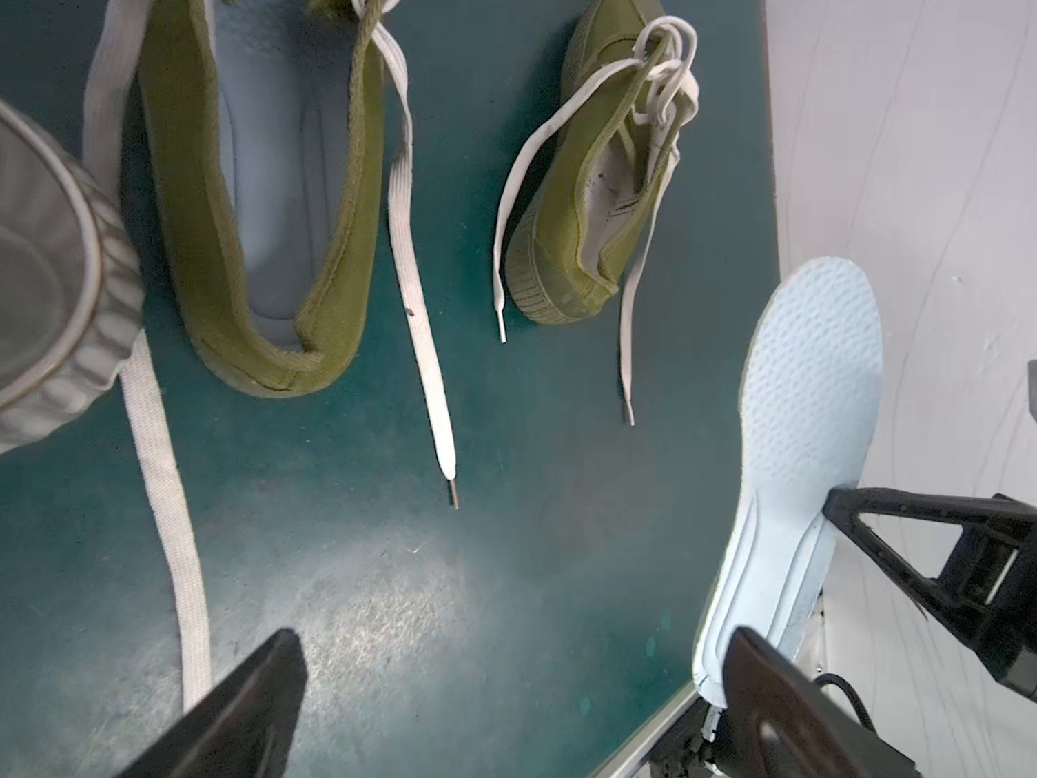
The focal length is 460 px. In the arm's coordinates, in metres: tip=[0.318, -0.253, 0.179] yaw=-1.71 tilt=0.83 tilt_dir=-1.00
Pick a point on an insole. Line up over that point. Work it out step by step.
Insole: pixel (280, 53)
Where the gripper would land: (293, 523)
Error right in the picture ≈ -0.009 m
Error up in the picture ≈ 0.210 m
Picture right, in the arm's axes = (cos(yaw), sin(yaw)) = (cos(-1.71), sin(-1.71)) = (-0.139, -0.990)
Picture up, in the arm's axes = (-sin(yaw), cos(yaw)) = (0.990, -0.139)
Move = error right × picture right + error up × picture up = -0.009 × (-0.139, -0.990) + 0.210 × (0.990, -0.139) = (0.209, -0.020) m
New position = tip + move = (0.318, -0.253) + (0.209, -0.020) = (0.527, -0.273) m
Distance to move = √(0.209² + (-0.020)²) = 0.210 m
Already lined up (within 0.02 m)? 0.210 ≥ 0.02, so no
